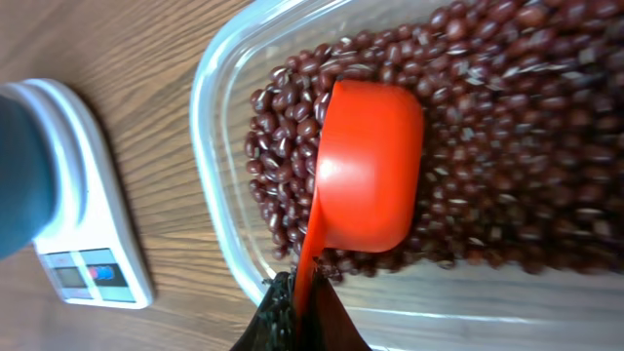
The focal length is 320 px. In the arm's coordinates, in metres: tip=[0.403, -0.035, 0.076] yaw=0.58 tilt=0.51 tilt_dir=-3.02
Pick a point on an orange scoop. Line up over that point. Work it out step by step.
Orange scoop: pixel (371, 137)
Spot straight below the gripper: (348, 246)
Gap right in the picture ~ 0.012 m
Gap up in the picture ~ 0.044 m
Picture right, in the arm's axes = (cos(yaw), sin(yaw)) = (cos(0.58), sin(0.58)) = (0.836, 0.548)
Picture up, in the arm's axes = (-sin(yaw), cos(yaw)) = (-0.548, 0.836)
Move = gap right * picture right + gap up * picture up = 0.012 * (0.836, 0.548) + 0.044 * (-0.548, 0.836) = (-0.014, 0.043) m
New position = tip + move = (0.403, -0.035) + (-0.014, 0.043) = (0.389, 0.008) m
Distance to move = sqrt((-0.014)**2 + 0.043**2) = 0.045 m
Lined up already (within 0.02 m)? 0.045 >= 0.02, so no
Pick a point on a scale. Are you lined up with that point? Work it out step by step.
Scale: pixel (85, 243)
Spot straight below the gripper: (348, 246)
Gap right in the picture ~ -0.263 m
Gap up in the picture ~ -0.068 m
Picture right, in the arm's axes = (cos(yaw), sin(yaw)) = (cos(0.58), sin(0.58)) = (0.836, 0.548)
Picture up, in the arm's axes = (-sin(yaw), cos(yaw)) = (-0.548, 0.836)
Move = gap right * picture right + gap up * picture up = -0.263 * (0.836, 0.548) + (-0.068) * (-0.548, 0.836) = (-0.183, -0.201) m
New position = tip + move = (0.403, -0.035) + (-0.183, -0.201) = (0.220, -0.236) m
Distance to move = sqrt((-0.183)**2 + (-0.201)**2) = 0.272 m
Lined up (within 0.02 m)? 0.272 >= 0.02, so no
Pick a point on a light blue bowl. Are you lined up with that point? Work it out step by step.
Light blue bowl: pixel (26, 181)
Spot straight below the gripper: (348, 246)
Gap right in the picture ~ -0.245 m
Gap up in the picture ~ 0.000 m
Picture right, in the arm's axes = (cos(yaw), sin(yaw)) = (cos(0.58), sin(0.58)) = (0.836, 0.548)
Picture up, in the arm's axes = (-sin(yaw), cos(yaw)) = (-0.548, 0.836)
Move = gap right * picture right + gap up * picture up = -0.245 * (0.836, 0.548) + 0.000 * (-0.548, 0.836) = (-0.205, -0.134) m
New position = tip + move = (0.403, -0.035) + (-0.205, -0.134) = (0.198, -0.169) m
Distance to move = sqrt((-0.205)**2 + (-0.134)**2) = 0.245 m
Lined up (within 0.02 m)? 0.245 >= 0.02, so no
